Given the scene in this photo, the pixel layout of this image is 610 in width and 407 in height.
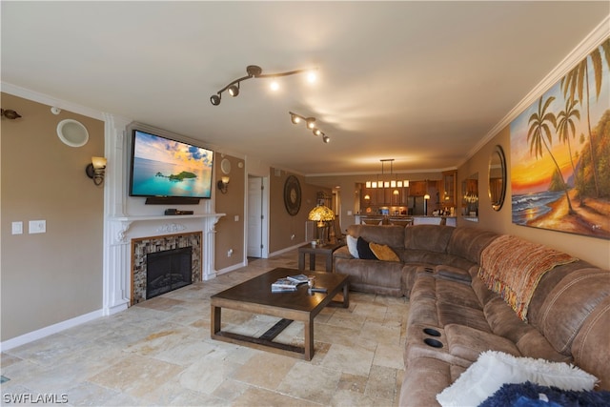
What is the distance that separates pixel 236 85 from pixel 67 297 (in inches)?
116

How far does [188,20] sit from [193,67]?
0.57 meters

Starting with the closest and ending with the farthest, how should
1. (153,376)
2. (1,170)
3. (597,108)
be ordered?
(597,108) → (153,376) → (1,170)

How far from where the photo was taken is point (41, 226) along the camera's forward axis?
277 centimetres

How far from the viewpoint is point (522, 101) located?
2.74 meters

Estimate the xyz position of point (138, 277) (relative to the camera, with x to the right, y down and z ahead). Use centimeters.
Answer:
(-227, 101, 371)

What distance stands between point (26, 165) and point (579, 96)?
4.68 metres

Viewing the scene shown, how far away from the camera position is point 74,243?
10.0 ft

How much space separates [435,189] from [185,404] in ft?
28.9

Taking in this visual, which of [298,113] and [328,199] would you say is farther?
[328,199]

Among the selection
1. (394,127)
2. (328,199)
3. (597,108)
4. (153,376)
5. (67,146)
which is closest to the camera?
(597,108)

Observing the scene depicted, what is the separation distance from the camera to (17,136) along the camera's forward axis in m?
2.58

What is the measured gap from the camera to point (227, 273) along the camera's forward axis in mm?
5363

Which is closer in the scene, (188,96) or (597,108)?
(597,108)

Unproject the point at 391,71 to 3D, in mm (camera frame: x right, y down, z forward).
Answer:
(696, -1069, 2201)

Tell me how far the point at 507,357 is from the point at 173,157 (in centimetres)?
416

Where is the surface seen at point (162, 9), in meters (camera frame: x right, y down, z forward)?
(-0.79, -1.08, 1.52)

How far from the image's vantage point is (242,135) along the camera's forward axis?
4.25 metres

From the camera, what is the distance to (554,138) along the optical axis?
2199mm

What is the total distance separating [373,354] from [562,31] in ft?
8.93

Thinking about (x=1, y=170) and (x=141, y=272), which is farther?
(x=141, y=272)

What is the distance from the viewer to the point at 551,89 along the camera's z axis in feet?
7.44

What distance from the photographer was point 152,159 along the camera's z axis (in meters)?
3.70
